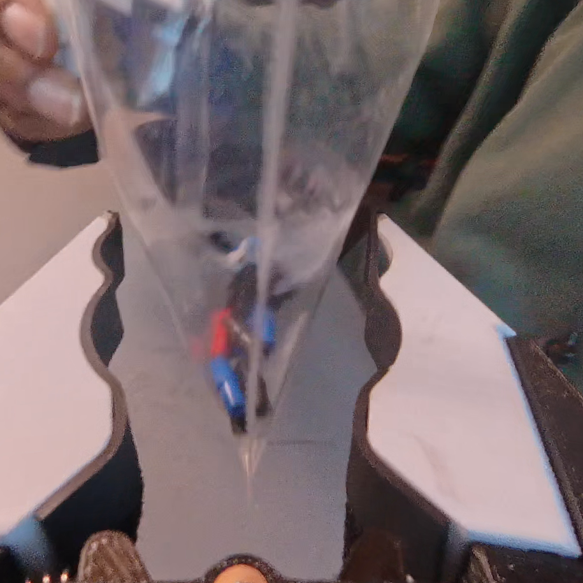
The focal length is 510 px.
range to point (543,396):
8.4 centimeters
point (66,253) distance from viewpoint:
11.0 centimeters
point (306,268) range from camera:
12.0 centimeters
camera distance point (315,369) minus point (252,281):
18.6 centimeters
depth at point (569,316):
26.1 centimeters
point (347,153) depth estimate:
9.6 centimeters
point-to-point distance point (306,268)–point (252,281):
2.2 centimeters
